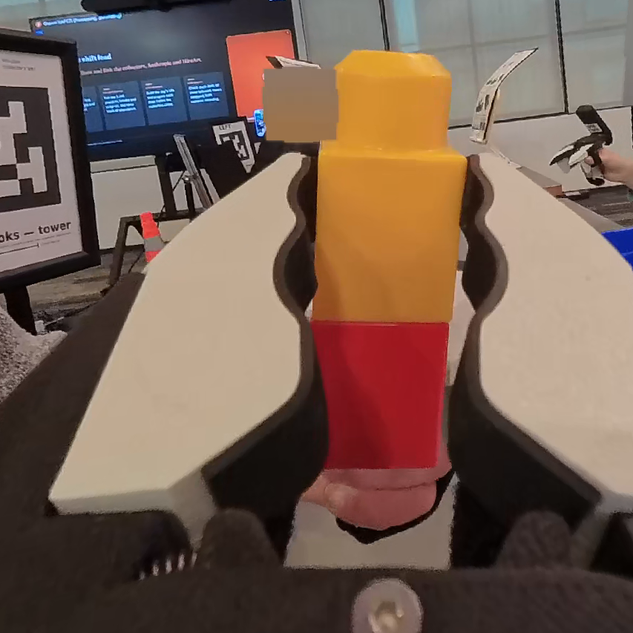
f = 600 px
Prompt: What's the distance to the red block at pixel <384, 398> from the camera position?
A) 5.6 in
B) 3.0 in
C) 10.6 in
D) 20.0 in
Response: A

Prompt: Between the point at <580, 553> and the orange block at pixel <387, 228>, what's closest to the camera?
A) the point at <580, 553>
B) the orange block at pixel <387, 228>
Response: A

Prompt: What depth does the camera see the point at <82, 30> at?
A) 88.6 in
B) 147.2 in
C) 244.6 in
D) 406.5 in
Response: B

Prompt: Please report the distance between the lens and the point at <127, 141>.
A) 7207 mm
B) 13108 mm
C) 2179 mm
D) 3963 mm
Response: D

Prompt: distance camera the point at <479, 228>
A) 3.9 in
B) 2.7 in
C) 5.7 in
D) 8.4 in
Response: A

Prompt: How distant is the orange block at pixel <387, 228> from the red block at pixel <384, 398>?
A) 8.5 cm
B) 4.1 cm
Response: B

